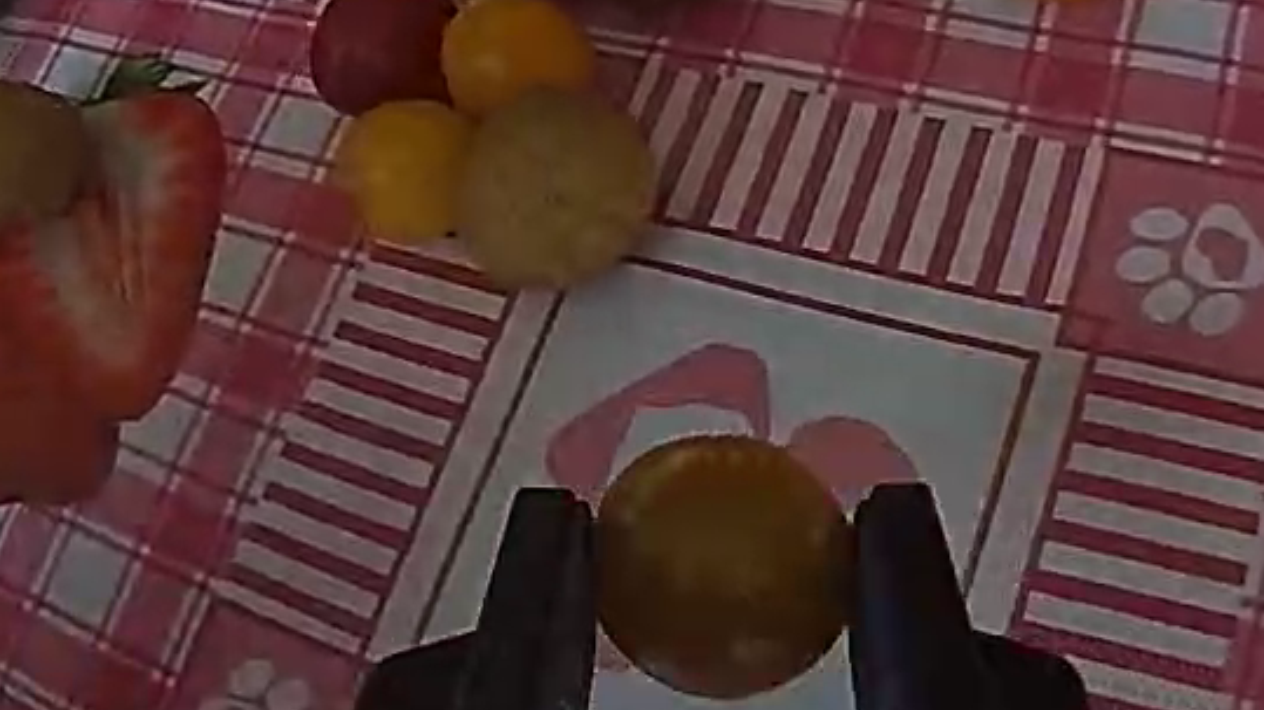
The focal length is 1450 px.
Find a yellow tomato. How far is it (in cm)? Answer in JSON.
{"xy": [721, 568], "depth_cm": 10.7}
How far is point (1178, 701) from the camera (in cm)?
14.8
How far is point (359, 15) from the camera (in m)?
0.203
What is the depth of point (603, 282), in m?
0.193
